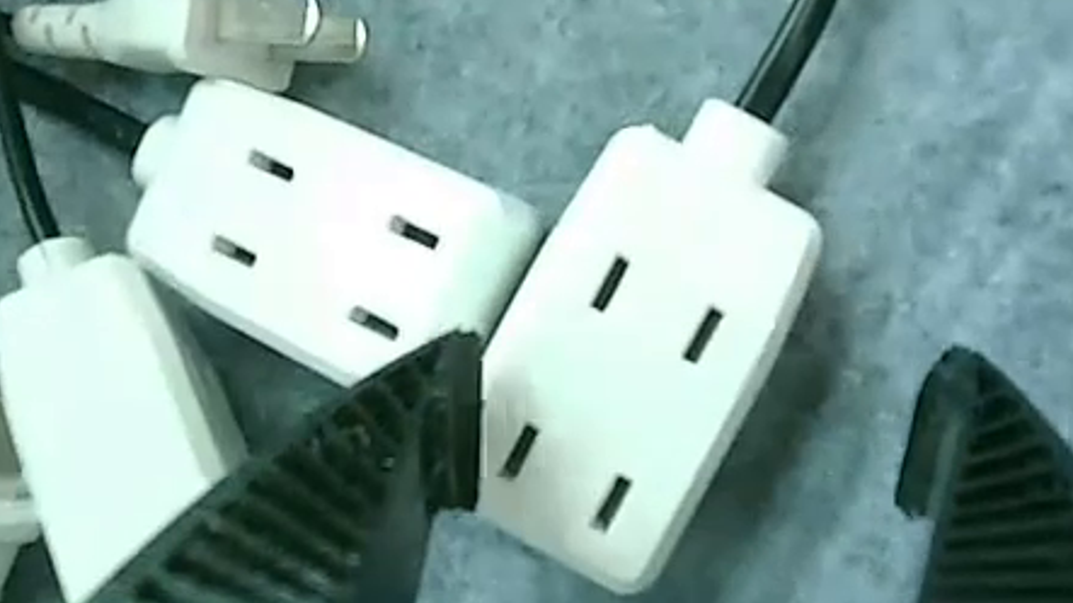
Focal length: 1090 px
Quick check: width of the white four-slot socket (cm)? Round it. Tell me briefly.
Something like 3 centimeters.

Please estimate how far the white four-slot socket at [652, 340] lies from the loose plug at [214, 23]. In cm, please. Round it. Tell me briefly.
Straight line: 8 centimeters.

What's the physical length of the white four-slot socket (cm)? Round it. Answer in a sentence.
It's 6 centimeters long.

